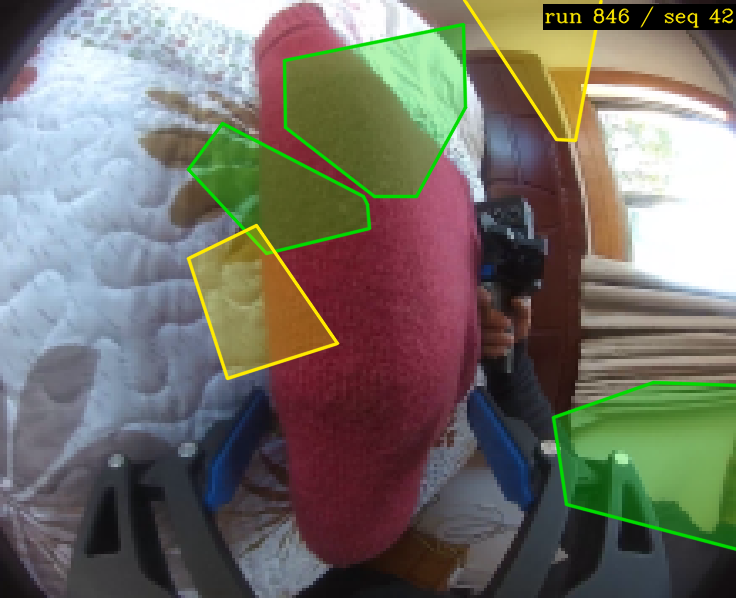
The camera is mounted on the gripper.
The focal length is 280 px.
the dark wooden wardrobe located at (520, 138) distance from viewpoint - 0.867m
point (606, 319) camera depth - 0.711m
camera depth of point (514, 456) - 0.072m
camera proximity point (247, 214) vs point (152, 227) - point (152, 227)
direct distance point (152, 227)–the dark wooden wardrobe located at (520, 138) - 1.260m
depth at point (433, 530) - 1.147m
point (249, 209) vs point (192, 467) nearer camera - point (192, 467)
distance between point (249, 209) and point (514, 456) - 0.140m
